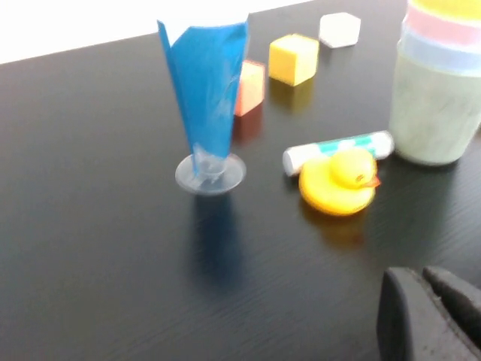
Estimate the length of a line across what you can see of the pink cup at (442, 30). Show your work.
True size: about 1.5 cm
Edge pixels: (439, 42), (447, 18)
Size in pixels = sqrt((447 - 439)^2 + (42 - 18)^2) = 25 px
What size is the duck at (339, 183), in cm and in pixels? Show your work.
True size: about 5.2 cm
Edge pixels: (302, 196), (377, 172)
Size in pixels = sqrt((377 - 302)^2 + (196 - 172)^2) = 79 px
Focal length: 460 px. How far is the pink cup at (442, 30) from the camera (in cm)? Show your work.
Depth = focal length * true size / size in pixels = 460 * 1.5 / 25 = 27.6 cm
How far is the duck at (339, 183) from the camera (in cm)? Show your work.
Depth = focal length * true size / size in pixels = 460 * 5.2 / 79 = 30.3 cm
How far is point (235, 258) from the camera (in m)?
0.274
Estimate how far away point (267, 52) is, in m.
0.547
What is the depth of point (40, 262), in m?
0.269
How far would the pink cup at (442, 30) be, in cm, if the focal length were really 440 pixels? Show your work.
Depth = focal length * true size / size in pixels = 440 * 1.5 / 25 = 26.4 cm
